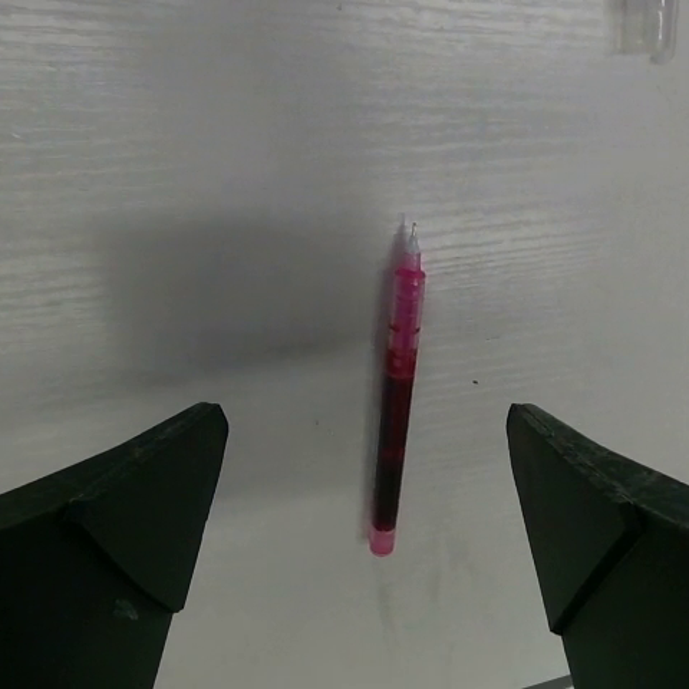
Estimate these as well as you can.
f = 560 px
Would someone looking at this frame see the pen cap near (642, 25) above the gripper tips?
yes
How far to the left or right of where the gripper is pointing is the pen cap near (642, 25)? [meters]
0.076 meters right
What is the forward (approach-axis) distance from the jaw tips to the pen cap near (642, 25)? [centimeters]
roughly 8.2 centimeters
